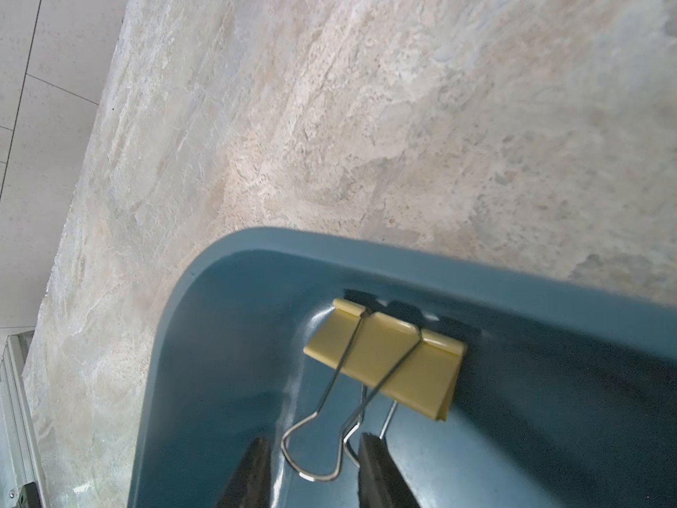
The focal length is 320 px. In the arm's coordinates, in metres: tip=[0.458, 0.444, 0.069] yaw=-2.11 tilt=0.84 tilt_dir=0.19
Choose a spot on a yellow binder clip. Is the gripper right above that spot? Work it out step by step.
Yellow binder clip: pixel (390, 365)
Going straight down, the gripper lands at: (374, 416)
Error right in the image: about 0.013 m
Error up in the image: about 0.021 m
Image right, in the arm's axes = (cos(yaw), sin(yaw)) = (cos(-2.11), sin(-2.11)) = (-0.513, -0.858)
Image up, in the arm's axes = (-sin(yaw), cos(yaw)) = (0.858, -0.513)
Move = error right * image right + error up * image up = 0.013 * (-0.513, -0.858) + 0.021 * (0.858, -0.513) = (0.011, -0.022) m
Goal = tip + move = (0.458, 0.444) + (0.011, -0.022) = (0.469, 0.422) m
Length of the move = sqrt(0.011^2 + (-0.022)^2) = 0.025 m
Lined up (within 0.02 m)? 0.025 >= 0.02, so no
